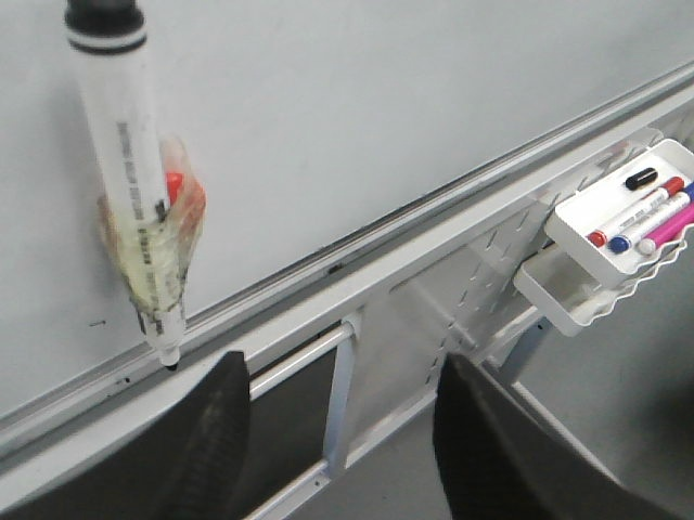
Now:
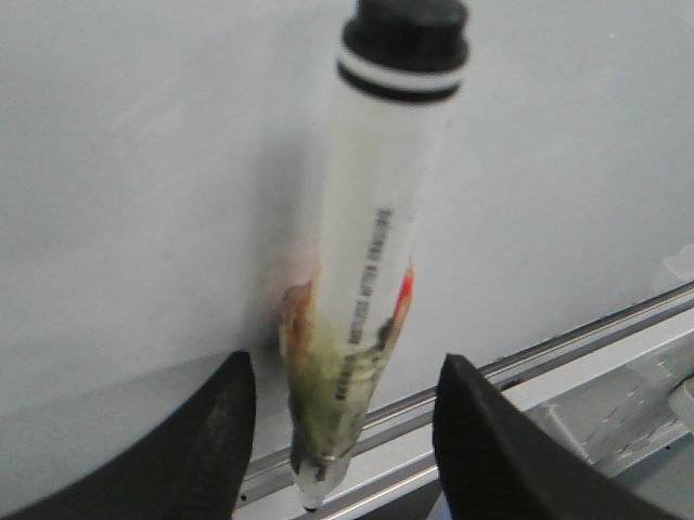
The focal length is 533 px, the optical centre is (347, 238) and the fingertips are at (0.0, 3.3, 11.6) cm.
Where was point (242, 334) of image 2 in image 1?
[79, 239]
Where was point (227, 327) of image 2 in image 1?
[65, 234]
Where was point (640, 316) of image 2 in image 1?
[433, 204]
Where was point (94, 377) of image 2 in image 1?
out of view
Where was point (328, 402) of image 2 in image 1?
[140, 267]
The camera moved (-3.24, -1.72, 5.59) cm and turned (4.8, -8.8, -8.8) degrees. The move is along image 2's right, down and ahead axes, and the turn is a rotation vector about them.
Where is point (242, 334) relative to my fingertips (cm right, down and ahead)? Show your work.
Match in image 1: (79, 239)
Lens distortion: small
With the camera's turn undone = (79, 239) rotated by (-4.8, 8.8, 8.8) degrees = (174, 250)
Parallax in y = 250 - 334 = -84 px
Pixels from centre = 250 - 238 = 12 px
Depth = (focal length · move down - pixels from centre · move ahead) / parallax = (533 · (-1.72) - 12 · 5.59) / (-84) = (-916.76 - 67.08) / (-84) = -983.84 / (-84) = 11.7 cm
Right of the camera = (x - centre x) · depth / focal length = (242 - 347) · 11.7 / 533 = -2.3 cm
Down from the camera = (y - centre y) · depth / focal length = (334 - 238) · 11.7 / 533 = 2.1 cm
Offset = (right, down, depth) - fingertips = (-2.3, 2.1, 11.7) - (0.0, 3.3, 11.6) = (-2.3, -1.2, 0.1) cm
Would closing now pinch that exact spot? maybe
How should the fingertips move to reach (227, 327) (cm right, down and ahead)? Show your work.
Match in image 1: (65, 234)
Lens distortion: small
With the camera's turn undone = (65, 234) rotated by (-4.8, 8.8, 8.8) degrees = (163, 243)
Parallax in y = 243 - 327 = -84 px
Pixels from centre = 243 - 238 = 5 px
Depth = (focal length · move down - pixels from centre · move ahead) / parallax = (533 · (-1.72) - 5 · 5.59) / (-84) = (-916.76 - 27.95) / (-84) = -944.71 / (-84) = 11.2 cm
Right of the camera = (x - centre x) · depth / focal length = (227 - 347) · 11.2 / 533 = -2.5 cm
Down from the camera = (y - centre y) · depth / focal length = (327 - 238) · 11.2 / 533 = 1.9 cm
Offset = (right, down, depth) - fingertips = (-2.5, 1.9, 11.2) - (0.0, 3.3, 11.6) = (-2.5, -1.4, -0.4) cm
Would closing now pinch that exact spot? maybe
